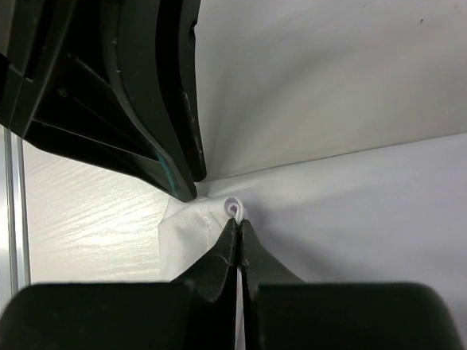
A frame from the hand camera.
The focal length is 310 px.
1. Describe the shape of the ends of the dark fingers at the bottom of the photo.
They taper to narrow, pointed tips that meet at the cloth.
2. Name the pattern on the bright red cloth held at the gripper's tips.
The cloth at the gripper's tips is not bright red; it is plain white or pale grey.
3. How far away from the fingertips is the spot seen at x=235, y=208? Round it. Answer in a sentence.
The straight-line distance between the gripper tips and the spot seen at x=235, y=208 is 0.01 metres.
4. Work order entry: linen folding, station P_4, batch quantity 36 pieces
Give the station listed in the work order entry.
P_4
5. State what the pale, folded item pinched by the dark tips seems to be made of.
It seems to be made of soft woven fabric.
